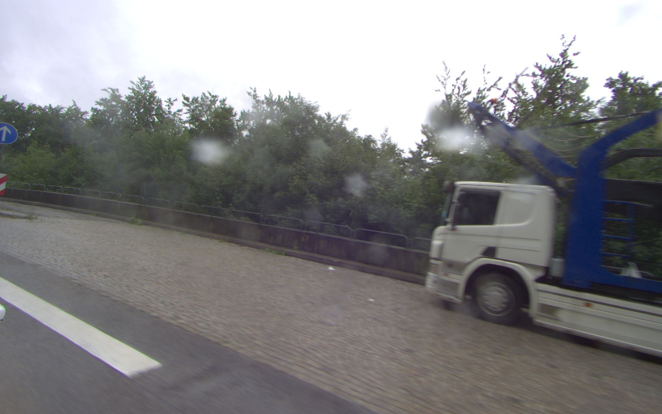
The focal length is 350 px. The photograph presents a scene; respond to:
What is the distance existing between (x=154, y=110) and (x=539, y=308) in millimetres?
41004

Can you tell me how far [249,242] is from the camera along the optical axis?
13.9m

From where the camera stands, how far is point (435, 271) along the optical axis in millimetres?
7222

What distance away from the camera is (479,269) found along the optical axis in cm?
674

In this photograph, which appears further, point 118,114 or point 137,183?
point 118,114

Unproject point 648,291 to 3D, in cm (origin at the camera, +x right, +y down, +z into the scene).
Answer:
(506, 130, 551)

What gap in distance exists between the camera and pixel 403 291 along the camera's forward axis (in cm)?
859

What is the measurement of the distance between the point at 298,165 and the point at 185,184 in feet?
28.5

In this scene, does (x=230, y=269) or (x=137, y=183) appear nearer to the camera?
(x=230, y=269)

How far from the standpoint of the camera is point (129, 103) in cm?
3896

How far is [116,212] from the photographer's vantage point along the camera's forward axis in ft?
63.2

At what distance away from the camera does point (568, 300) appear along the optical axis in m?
5.92

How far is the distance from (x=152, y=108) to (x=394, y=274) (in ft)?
121

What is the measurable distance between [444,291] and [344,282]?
251 cm

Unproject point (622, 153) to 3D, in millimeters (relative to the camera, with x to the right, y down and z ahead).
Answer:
(6402, -1129, 7696)

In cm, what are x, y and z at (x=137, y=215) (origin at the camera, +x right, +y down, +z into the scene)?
(-996, 42, 1839)

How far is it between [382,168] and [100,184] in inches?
939

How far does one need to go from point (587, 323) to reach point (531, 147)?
305 cm

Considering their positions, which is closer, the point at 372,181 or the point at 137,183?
the point at 372,181

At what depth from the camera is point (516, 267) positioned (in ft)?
21.1

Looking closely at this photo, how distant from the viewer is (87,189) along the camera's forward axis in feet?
92.9

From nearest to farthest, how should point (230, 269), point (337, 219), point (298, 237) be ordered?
point (230, 269) → point (298, 237) → point (337, 219)

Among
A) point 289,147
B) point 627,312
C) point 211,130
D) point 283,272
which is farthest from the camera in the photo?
point 211,130
